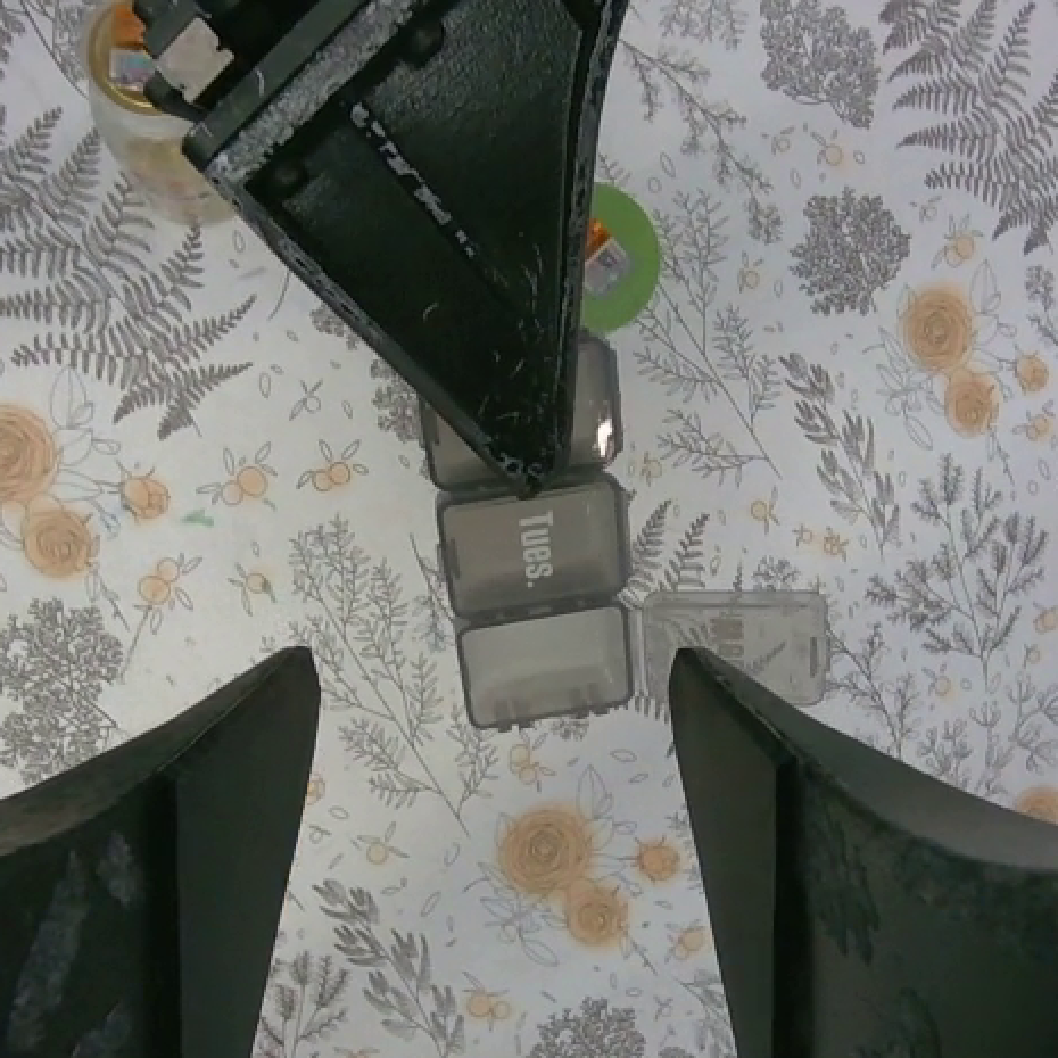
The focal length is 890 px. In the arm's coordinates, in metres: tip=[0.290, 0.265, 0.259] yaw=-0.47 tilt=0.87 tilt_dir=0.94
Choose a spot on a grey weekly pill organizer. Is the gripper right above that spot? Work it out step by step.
Grey weekly pill organizer: pixel (538, 569)
Where the gripper would land: (450, 642)
Gap right in the picture ≈ 0.018 m
Gap up in the picture ≈ 0.016 m
Picture right, in the arm's axes = (cos(yaw), sin(yaw)) = (cos(-0.47), sin(-0.47)) = (0.892, -0.453)
Picture up, in the arm's axes = (-sin(yaw), cos(yaw)) = (0.453, 0.892)
Move = gap right × picture right + gap up × picture up = 0.018 × (0.892, -0.453) + 0.016 × (0.453, 0.892) = (0.023, 0.006) m
Goal = tip + move = (0.290, 0.265) + (0.023, 0.006) = (0.313, 0.271) m
Distance to move = √(0.023² + 0.006²) = 0.024 m
Lined up (within 0.02 m)? 0.024 ≥ 0.02, so no
